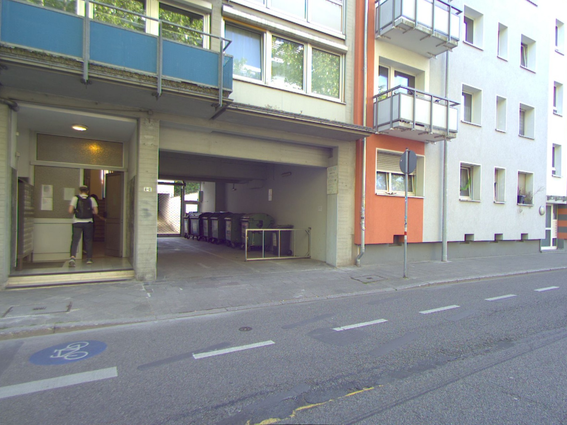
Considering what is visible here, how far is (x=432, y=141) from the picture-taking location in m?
11.4

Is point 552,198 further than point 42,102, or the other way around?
point 552,198

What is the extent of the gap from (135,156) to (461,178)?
1174 cm

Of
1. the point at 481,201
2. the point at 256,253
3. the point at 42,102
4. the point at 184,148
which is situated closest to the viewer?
the point at 42,102

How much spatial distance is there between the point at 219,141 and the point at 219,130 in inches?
11.0

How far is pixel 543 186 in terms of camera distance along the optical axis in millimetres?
15338

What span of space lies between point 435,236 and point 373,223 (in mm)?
2916

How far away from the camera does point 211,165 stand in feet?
44.5

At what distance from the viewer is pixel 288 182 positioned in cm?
1279

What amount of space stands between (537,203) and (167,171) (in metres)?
15.8

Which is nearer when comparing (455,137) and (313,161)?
(313,161)

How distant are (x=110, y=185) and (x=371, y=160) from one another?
7570 millimetres

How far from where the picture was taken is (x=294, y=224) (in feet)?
40.7

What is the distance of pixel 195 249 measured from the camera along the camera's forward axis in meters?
12.8

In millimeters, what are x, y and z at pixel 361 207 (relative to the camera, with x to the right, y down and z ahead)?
(2280, -142, 10045)

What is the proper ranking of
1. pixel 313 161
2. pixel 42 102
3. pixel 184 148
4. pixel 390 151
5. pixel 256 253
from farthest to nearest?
pixel 256 253, pixel 390 151, pixel 313 161, pixel 184 148, pixel 42 102

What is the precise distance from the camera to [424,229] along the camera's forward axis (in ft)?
37.9

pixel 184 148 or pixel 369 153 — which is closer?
pixel 184 148

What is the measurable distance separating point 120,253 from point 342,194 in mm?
6336

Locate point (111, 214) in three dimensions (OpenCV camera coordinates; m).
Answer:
(-4.86, 0.06, 10.12)

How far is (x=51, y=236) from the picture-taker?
8.96 metres

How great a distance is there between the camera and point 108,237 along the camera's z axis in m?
10.2

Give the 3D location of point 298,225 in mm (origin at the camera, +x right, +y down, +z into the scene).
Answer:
(529, 435, 12194)
